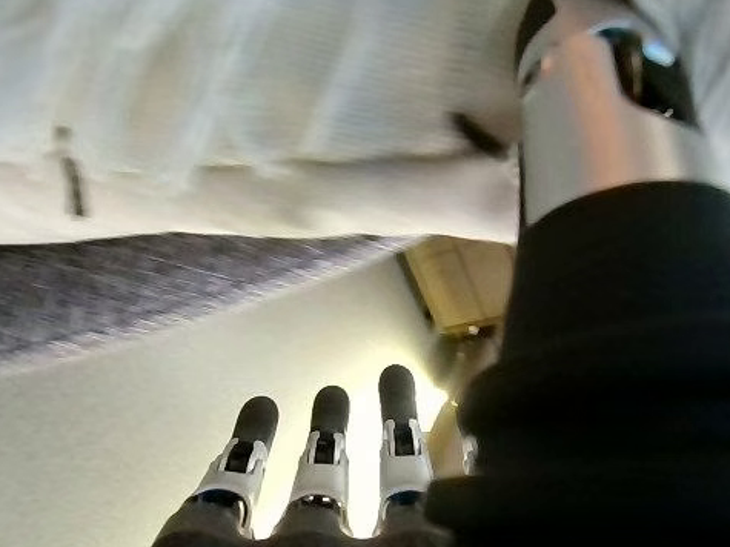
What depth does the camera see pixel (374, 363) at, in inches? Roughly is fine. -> 52 in
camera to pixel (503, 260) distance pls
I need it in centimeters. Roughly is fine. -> 142 cm
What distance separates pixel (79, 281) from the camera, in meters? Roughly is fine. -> 0.24 m
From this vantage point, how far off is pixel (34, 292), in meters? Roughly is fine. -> 0.24 m
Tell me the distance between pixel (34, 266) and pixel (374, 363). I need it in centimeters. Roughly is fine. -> 112 cm
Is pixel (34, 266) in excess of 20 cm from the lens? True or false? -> true
